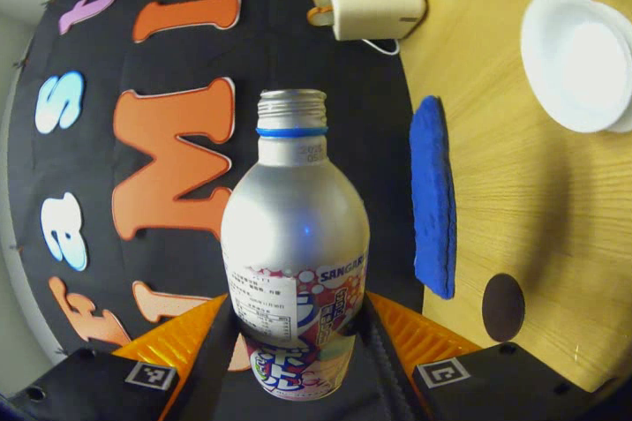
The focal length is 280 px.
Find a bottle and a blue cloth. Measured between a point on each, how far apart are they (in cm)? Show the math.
Bottle: at (294, 218), depth ~ 9.4 cm
Blue cloth: at (431, 176), depth ~ 43.7 cm
Gap in the image plane ~ 23.6 cm
Depth gap = 43.7 - 9.4 = 34.3 cm
Total distance = sqrt(gap in the image plane**2 + depth gap**2) = sqrt(23.6**2 + 34.3**2) = 41.6 cm
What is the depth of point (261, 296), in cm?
9.6
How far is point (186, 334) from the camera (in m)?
0.091
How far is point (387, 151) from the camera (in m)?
0.561
